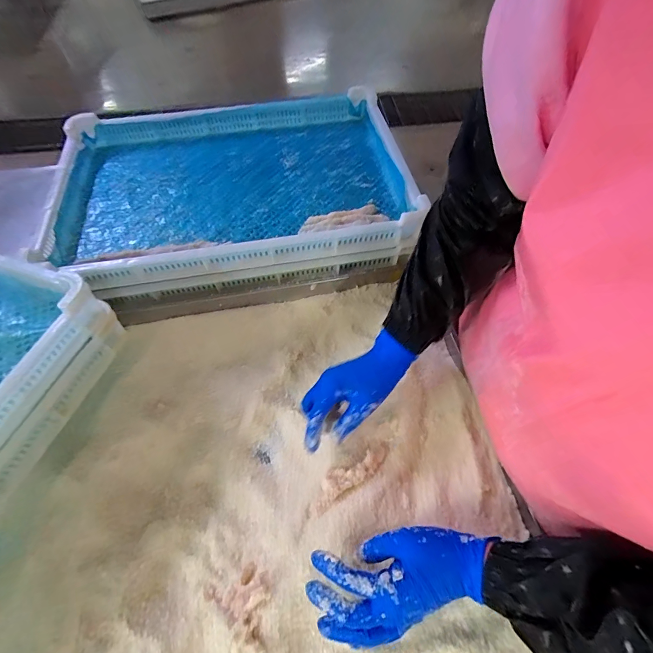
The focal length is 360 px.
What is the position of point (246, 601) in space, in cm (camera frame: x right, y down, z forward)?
(-8.7, 29.9, 39.0)

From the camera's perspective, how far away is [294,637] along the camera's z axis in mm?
377

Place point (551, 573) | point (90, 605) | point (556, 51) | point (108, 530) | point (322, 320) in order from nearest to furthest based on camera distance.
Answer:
1. point (556, 51)
2. point (551, 573)
3. point (90, 605)
4. point (108, 530)
5. point (322, 320)

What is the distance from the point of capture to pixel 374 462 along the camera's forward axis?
455 millimetres

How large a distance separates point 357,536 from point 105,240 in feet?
1.880

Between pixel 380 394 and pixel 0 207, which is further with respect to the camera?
pixel 0 207

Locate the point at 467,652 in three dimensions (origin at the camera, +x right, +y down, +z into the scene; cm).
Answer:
(14.0, 32.4, 35.6)

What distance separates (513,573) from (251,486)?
31.6cm

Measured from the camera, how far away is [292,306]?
23.88 inches

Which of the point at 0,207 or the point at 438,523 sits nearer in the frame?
the point at 438,523

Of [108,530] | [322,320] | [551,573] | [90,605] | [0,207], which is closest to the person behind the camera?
[551,573]

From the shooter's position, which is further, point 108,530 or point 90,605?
point 108,530

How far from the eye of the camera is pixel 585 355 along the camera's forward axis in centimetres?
20.9

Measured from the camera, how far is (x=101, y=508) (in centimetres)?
46.4

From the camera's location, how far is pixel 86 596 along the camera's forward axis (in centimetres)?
40.4

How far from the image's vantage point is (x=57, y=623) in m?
0.393

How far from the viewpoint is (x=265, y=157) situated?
68.3 cm

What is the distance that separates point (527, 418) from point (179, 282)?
1.618ft

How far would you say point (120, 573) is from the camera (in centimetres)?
41.8

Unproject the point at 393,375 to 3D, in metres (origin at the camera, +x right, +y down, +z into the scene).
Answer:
(0.081, 0.059, 0.431)

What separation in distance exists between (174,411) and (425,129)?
2.697 m

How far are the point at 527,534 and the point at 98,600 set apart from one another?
492 mm

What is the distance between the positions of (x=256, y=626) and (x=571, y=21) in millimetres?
548
